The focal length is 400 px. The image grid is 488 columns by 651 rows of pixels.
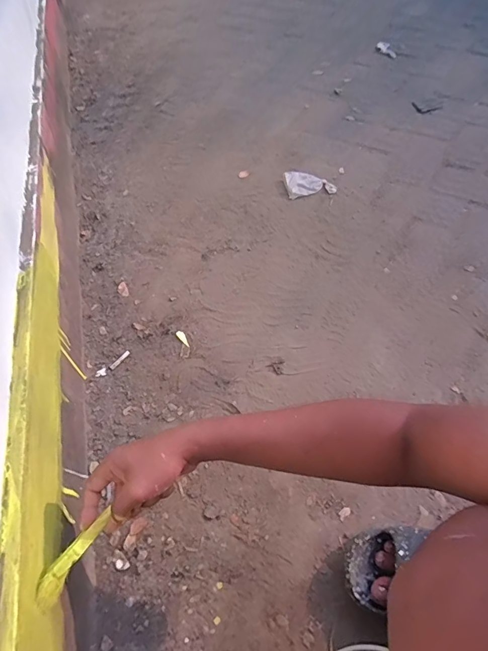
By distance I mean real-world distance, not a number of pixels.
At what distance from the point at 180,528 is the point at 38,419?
0.871ft

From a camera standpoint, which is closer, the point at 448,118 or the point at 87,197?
the point at 87,197

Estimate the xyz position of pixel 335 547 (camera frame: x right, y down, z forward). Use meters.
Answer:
(0.134, 0.326, 0.586)

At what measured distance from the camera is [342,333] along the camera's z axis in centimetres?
78.8

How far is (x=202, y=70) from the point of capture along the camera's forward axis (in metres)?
1.48

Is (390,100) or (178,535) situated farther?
(390,100)

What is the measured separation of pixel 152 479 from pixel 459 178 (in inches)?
43.67

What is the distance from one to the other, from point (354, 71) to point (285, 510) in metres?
1.54

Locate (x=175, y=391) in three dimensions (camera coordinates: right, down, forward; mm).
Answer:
(-124, 119, 721)

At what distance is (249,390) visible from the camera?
71.8 cm

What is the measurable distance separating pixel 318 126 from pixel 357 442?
1.16m

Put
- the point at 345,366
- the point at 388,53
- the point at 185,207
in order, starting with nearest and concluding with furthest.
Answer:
the point at 345,366
the point at 185,207
the point at 388,53

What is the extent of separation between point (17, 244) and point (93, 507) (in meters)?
0.43

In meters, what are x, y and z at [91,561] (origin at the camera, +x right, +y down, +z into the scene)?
(-0.224, 0.347, 0.586)

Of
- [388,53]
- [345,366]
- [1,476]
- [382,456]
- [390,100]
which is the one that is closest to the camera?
[382,456]

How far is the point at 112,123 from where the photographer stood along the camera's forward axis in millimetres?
1298

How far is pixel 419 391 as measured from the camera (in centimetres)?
72.3

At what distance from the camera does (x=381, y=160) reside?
117.1 centimetres

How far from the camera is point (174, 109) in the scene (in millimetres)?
1336

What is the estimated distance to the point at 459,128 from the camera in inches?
46.31

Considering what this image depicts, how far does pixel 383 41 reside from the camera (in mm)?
1645

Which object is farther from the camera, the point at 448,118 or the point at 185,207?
the point at 448,118

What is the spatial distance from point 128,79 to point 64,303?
1.17 m
